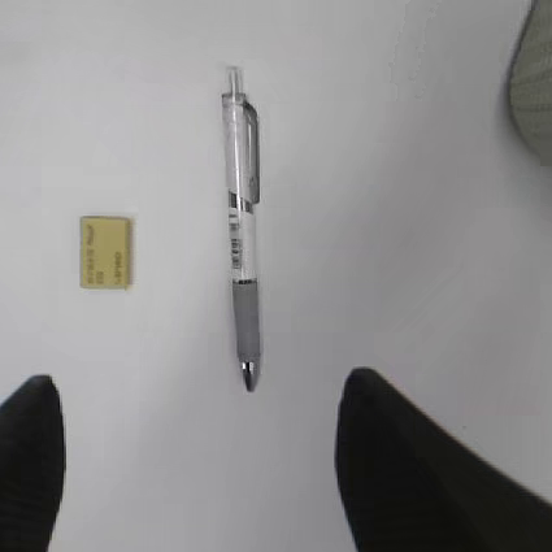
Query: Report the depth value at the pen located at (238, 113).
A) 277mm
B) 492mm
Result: A
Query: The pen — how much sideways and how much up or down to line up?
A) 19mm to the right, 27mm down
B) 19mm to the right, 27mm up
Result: B
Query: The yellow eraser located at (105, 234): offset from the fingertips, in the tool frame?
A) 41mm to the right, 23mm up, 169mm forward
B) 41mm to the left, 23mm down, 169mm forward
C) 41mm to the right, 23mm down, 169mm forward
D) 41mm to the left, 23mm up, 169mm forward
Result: B
